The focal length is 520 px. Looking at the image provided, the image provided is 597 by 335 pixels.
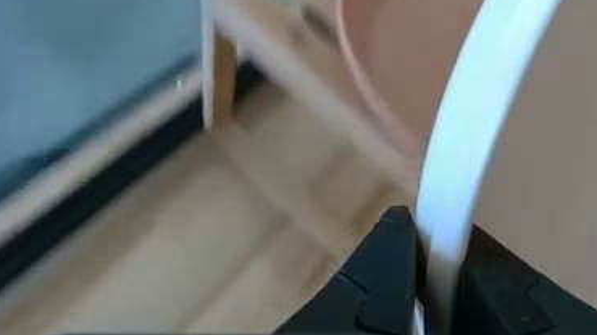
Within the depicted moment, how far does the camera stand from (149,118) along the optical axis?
1.298 ft

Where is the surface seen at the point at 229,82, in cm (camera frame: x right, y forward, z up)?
(-4.3, 35.2, 5.6)

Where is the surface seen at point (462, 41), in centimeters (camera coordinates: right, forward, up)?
(8.6, 26.3, 6.7)

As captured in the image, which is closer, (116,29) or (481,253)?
(481,253)

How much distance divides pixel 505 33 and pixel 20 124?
53.83 inches

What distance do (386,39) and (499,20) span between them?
0.612 ft

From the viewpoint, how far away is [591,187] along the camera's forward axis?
0.130 metres

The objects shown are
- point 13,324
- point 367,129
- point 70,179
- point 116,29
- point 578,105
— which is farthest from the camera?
point 116,29

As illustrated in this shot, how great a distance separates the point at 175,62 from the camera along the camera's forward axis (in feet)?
4.599

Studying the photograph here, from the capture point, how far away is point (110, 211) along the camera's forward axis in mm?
376

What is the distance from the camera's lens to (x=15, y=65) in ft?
4.385

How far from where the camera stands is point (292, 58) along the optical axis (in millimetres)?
247

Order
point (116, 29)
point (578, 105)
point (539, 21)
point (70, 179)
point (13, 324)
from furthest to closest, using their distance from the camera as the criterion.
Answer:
1. point (116, 29)
2. point (70, 179)
3. point (13, 324)
4. point (578, 105)
5. point (539, 21)

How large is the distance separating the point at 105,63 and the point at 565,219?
1382mm

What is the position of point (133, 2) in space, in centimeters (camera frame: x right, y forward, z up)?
(-43.5, 146.0, 44.4)

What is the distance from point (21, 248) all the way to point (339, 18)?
25.0cm

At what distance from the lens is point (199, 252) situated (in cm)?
37.3

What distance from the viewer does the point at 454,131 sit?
8.0 cm

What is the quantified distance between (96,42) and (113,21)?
0.254 feet

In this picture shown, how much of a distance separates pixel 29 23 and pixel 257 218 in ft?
4.077

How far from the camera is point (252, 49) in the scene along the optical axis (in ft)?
0.867

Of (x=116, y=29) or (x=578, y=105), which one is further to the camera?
(x=116, y=29)

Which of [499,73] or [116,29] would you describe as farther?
[116,29]
